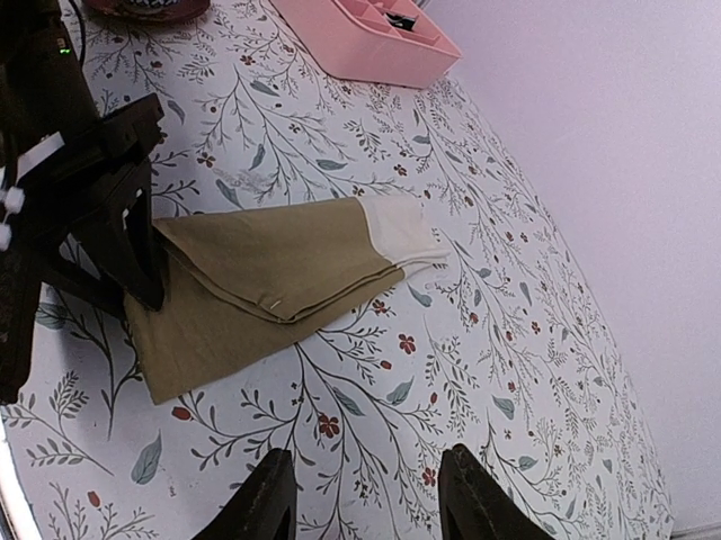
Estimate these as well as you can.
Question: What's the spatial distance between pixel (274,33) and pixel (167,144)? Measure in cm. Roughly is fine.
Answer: 26

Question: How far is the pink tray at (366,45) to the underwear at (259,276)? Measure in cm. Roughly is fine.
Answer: 30

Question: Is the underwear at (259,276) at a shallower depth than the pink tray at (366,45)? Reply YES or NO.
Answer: YES

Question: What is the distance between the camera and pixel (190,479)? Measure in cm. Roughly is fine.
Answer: 17

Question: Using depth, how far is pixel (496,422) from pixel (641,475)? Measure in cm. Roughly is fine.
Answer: 37

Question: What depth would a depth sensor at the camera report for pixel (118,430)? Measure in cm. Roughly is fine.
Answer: 16

